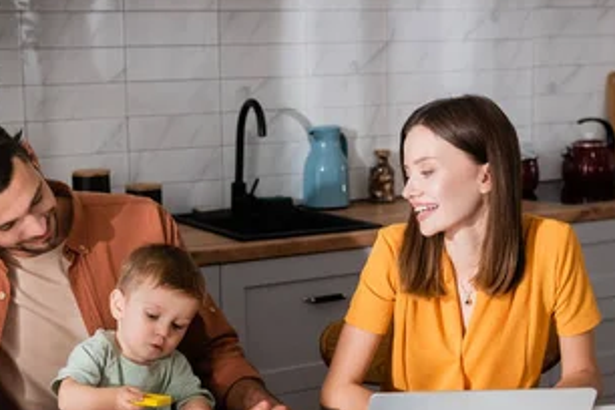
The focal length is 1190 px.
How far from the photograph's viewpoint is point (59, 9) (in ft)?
11.2

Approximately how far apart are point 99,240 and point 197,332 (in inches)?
9.6

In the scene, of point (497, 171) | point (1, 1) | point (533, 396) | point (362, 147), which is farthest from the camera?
point (362, 147)

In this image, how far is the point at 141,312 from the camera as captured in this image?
1817 millimetres

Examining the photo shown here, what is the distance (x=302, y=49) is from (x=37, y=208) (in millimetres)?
1972

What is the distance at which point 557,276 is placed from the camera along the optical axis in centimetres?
209

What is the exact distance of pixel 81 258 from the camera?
82.9 inches

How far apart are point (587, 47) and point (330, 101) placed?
3.61 ft

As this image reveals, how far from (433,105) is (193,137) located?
1.72 metres

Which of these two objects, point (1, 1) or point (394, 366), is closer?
point (394, 366)

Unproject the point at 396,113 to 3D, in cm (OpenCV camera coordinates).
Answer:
(30, -30, 398)

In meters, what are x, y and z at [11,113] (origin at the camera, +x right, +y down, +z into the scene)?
(-0.84, -0.26, 3.36)

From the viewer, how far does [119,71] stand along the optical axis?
138 inches

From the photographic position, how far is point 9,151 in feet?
6.24

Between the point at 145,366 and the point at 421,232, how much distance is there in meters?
0.52

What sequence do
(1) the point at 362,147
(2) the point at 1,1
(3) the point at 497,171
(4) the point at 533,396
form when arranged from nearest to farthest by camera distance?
(4) the point at 533,396 < (3) the point at 497,171 < (2) the point at 1,1 < (1) the point at 362,147

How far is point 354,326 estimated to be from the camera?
6.91ft

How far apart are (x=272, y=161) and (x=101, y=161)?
1.87 feet

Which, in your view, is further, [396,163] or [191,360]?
[396,163]

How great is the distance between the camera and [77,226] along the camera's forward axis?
211 cm

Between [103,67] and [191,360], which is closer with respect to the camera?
[191,360]

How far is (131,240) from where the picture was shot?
2.16 meters

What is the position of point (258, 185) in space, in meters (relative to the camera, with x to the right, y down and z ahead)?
(-0.16, -0.06, 3.76)
